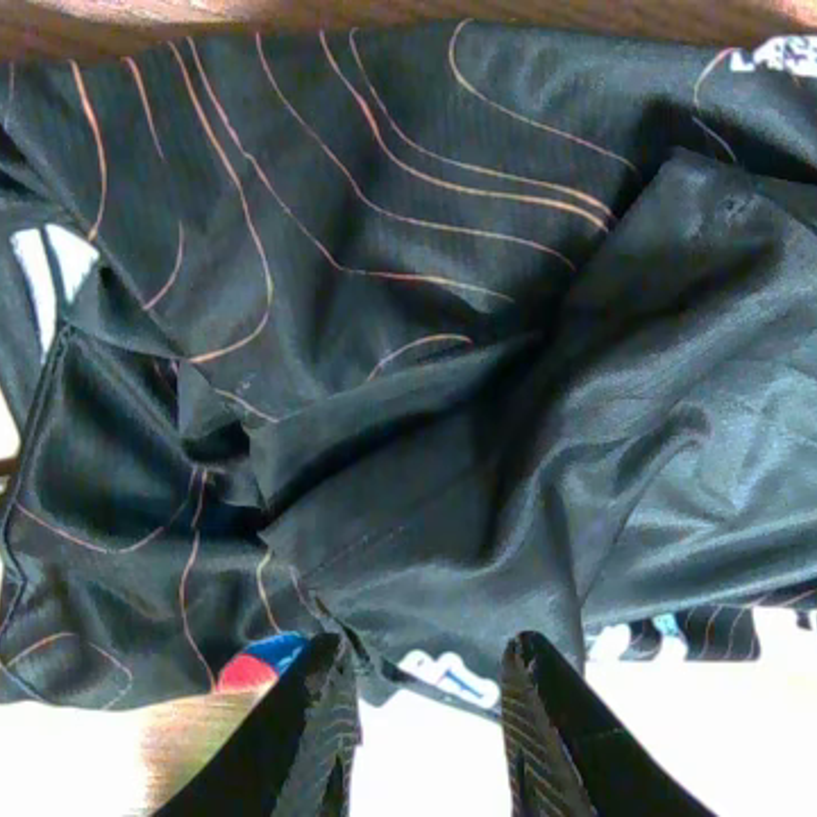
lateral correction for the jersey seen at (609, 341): Right.
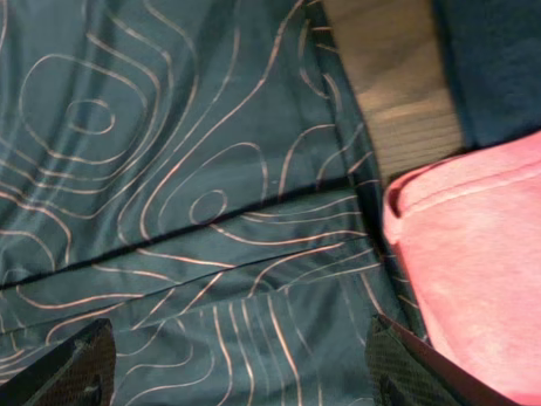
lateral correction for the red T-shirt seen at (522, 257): Right.
